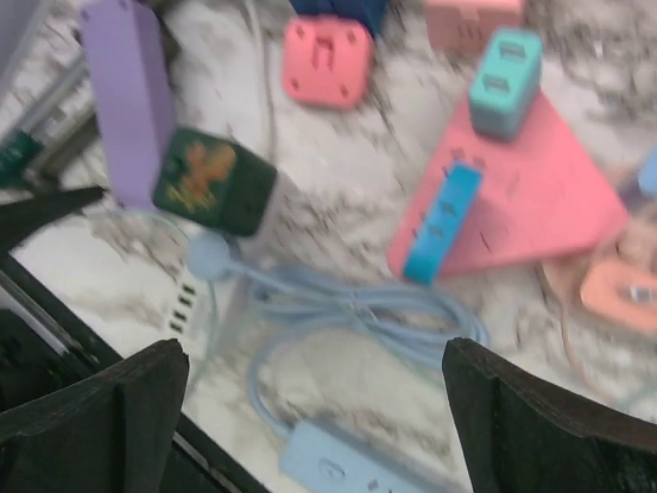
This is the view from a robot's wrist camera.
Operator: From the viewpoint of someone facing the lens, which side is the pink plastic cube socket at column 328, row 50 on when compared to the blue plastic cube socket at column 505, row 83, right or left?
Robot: Right.
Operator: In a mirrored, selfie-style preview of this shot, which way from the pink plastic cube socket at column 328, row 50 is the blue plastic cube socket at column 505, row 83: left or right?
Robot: Left.
